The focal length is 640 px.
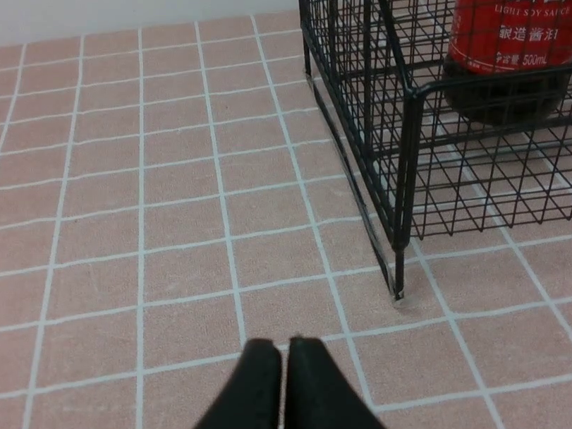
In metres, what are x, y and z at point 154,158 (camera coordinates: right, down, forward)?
(-0.085, -0.036, 0.408)

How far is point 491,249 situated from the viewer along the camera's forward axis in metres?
0.333

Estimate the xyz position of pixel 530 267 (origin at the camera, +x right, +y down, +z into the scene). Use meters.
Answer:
(0.122, 0.026, 0.323)

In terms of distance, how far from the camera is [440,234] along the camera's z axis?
0.343 m

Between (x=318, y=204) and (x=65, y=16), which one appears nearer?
(x=318, y=204)

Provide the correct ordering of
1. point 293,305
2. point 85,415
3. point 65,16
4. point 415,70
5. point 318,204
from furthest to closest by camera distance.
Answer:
point 65,16
point 415,70
point 318,204
point 293,305
point 85,415

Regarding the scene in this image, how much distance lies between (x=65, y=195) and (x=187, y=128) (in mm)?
95

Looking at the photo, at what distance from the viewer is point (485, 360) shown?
0.283m

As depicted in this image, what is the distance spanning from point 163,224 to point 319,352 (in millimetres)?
264

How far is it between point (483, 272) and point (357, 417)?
0.828 feet

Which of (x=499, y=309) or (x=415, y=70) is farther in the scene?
(x=415, y=70)

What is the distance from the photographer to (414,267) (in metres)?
0.326

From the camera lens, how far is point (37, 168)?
406 millimetres

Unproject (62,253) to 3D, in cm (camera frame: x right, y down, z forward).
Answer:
(-12.2, 2.1, 34.6)

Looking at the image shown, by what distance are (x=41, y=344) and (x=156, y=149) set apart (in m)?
0.159

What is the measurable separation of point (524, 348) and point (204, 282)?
15.5 centimetres

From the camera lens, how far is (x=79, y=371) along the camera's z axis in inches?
11.35

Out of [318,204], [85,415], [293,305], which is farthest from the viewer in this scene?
[318,204]

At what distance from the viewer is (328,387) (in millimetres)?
94

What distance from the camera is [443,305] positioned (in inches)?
12.11

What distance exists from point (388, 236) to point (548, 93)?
0.102 meters

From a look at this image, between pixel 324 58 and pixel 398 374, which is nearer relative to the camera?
pixel 398 374

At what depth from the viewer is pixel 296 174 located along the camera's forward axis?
1.276ft
